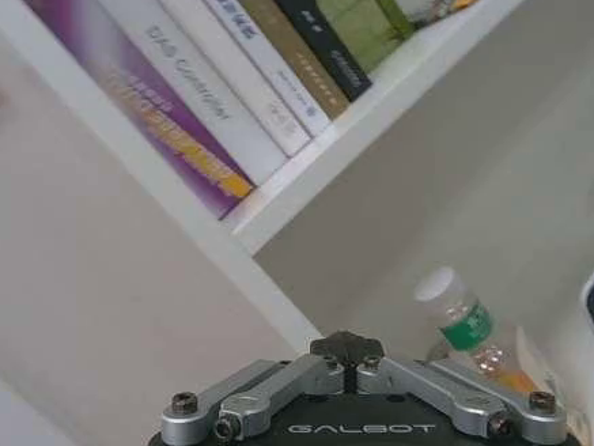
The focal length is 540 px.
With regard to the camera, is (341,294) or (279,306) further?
(341,294)

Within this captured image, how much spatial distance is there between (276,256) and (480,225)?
254 mm

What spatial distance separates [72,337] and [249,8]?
39.3cm

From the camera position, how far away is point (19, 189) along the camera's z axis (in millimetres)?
538

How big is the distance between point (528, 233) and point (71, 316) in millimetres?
538

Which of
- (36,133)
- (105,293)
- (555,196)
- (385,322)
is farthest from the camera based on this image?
(555,196)

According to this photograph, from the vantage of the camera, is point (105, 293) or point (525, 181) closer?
point (105, 293)

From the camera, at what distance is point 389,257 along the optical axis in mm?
610

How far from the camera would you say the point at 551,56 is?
0.64 meters

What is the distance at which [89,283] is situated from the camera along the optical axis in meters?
0.57

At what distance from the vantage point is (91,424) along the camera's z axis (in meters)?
0.60

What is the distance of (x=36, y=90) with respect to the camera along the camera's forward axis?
0.52 metres

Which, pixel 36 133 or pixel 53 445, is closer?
pixel 36 133

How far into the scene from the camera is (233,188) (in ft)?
1.28

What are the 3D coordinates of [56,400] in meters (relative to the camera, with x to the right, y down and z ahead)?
(-0.262, 0.193, 0.586)

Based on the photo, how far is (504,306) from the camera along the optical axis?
2.071 feet

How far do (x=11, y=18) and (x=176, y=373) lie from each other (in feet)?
1.38

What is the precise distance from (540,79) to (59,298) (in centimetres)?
60.5

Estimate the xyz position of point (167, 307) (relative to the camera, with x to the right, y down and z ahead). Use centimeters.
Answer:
(-14.0, 9.2, 58.4)

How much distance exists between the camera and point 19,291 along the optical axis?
0.55m

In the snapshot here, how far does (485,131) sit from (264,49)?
343 millimetres

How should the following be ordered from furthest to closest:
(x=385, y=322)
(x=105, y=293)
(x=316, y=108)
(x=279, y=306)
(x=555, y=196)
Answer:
(x=555, y=196)
(x=385, y=322)
(x=105, y=293)
(x=316, y=108)
(x=279, y=306)

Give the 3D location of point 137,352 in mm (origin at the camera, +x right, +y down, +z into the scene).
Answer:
(-174, 142, 589)
